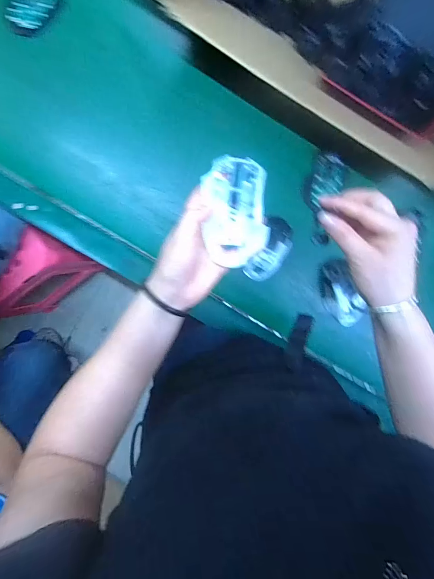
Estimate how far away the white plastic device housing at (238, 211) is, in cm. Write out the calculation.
Endpoints: (231, 155), (234, 269)
Actual size ≈ 12.5 cm
Size in the image = sqrt((234 - 231)^2 + (269 - 155)^2) = 114 px
Focal length ≈ 300 px
Distance = focal length * actual size / size in the image = 300 * 12.5 / 114 = 32.9 cm
